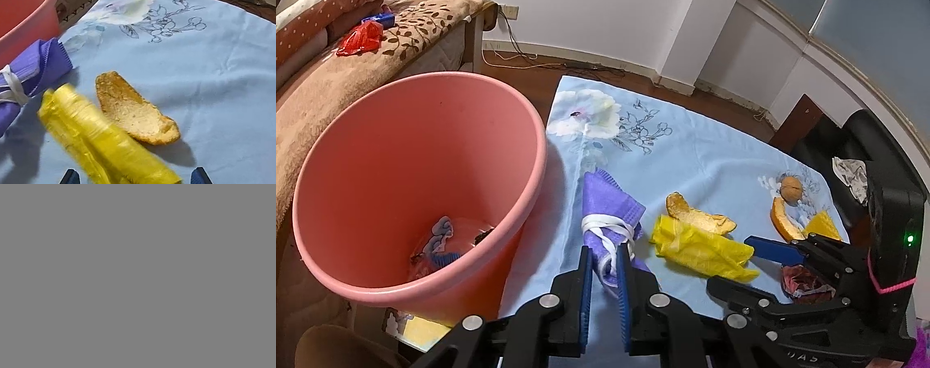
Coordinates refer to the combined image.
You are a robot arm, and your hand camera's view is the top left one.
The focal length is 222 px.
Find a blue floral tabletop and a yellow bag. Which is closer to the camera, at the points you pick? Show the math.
Blue floral tabletop: at (246, 59), depth ≈ 18.2 cm
Yellow bag: at (102, 145), depth ≈ 11.9 cm
Comparison: 11.9 < 18.2
Closer to the camera: yellow bag
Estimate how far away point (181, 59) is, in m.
0.188
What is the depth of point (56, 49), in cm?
16.1
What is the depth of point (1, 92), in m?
0.131
